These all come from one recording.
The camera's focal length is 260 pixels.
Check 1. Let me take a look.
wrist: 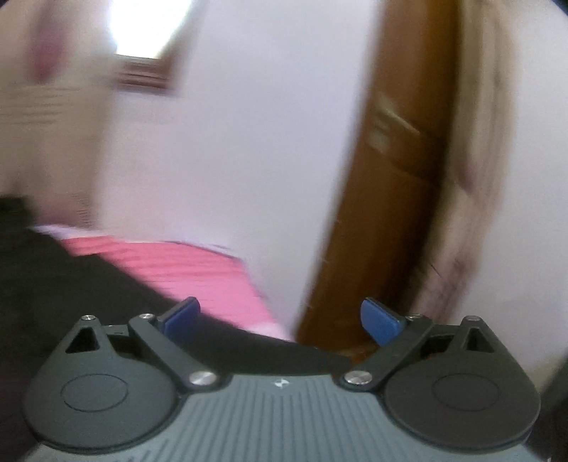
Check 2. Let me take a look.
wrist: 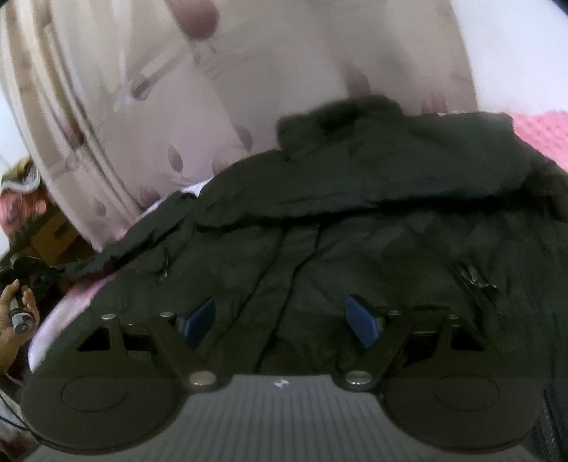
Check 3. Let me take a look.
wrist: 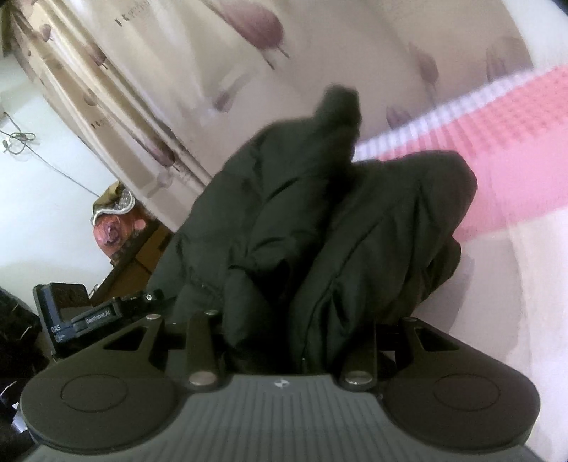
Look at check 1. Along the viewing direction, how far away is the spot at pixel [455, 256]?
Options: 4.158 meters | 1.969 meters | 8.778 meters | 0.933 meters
0.933 meters
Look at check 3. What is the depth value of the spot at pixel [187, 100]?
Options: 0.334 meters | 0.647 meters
0.647 meters
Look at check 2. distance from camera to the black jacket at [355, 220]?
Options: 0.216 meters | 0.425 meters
0.216 meters
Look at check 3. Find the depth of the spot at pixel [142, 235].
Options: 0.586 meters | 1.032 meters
1.032 meters
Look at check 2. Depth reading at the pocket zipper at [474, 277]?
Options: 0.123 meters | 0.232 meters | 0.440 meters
0.123 meters
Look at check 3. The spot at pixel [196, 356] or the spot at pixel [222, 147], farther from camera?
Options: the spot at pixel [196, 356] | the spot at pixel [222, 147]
the spot at pixel [222, 147]
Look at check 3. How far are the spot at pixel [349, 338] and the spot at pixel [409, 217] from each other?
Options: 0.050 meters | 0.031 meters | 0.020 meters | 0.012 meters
0.050 meters
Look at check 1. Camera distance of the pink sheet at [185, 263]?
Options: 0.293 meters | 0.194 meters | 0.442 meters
0.442 meters
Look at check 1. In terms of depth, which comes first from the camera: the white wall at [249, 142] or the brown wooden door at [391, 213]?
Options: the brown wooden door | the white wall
the white wall
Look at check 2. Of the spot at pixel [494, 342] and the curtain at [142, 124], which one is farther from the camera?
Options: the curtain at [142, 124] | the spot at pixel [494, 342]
the curtain at [142, 124]
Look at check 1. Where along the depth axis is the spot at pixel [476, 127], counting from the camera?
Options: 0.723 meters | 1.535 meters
0.723 meters
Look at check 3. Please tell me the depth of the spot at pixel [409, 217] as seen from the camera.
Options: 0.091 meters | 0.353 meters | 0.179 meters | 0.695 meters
0.091 meters
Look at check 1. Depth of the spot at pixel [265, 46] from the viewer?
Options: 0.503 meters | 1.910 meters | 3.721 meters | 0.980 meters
0.503 meters
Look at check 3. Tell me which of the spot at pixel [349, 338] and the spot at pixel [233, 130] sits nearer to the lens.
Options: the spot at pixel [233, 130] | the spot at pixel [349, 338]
the spot at pixel [349, 338]
